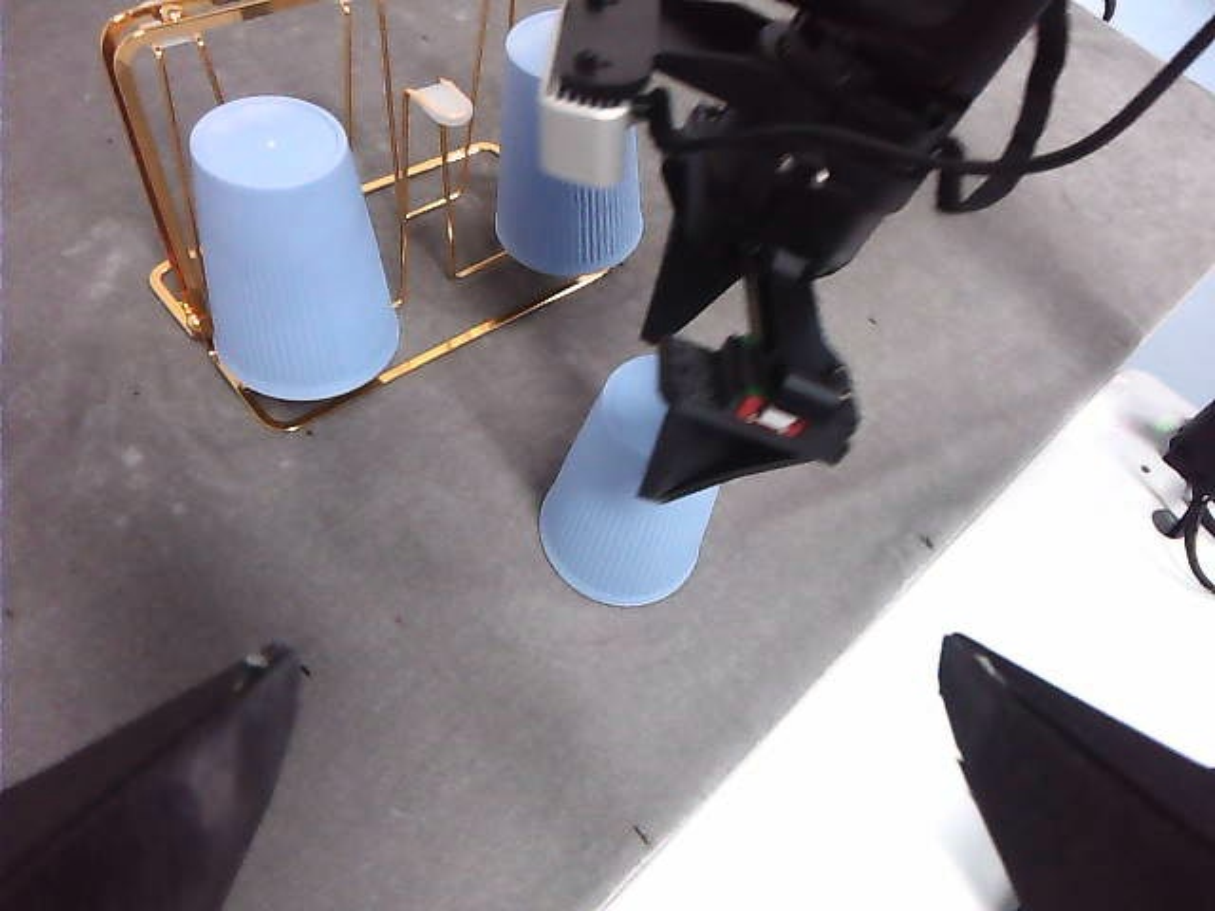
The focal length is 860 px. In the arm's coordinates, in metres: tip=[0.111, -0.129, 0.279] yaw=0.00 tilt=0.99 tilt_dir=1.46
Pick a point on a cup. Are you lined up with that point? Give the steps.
Cup: pixel (619, 522)
Spot straight below the gripper: below the picture
Error right in the picture ≈ 0.031 m
Error up in the picture ≈ 0.148 m
Picture right, in the arm's axes = (cos(yaw), sin(yaw)) = (cos(0.00), sin(0.00)) = (1.000, 0.000)
Picture up, in the arm's axes = (-sin(yaw), cos(yaw)) = (0.000, 1.000)
Move = error right · picture right + error up · picture up = 0.031 · (1.000, 0.000) + 0.148 · (0.000, 1.000) = (0.031, 0.148) m
Goal = tip + move = (0.111, -0.129) + (0.031, 0.148) = (0.142, 0.019) m
Length of the move = √(0.031² + 0.148²) = 0.151 m
Lined up (within 0.02 m)? 0.151 ≥ 0.02, so no
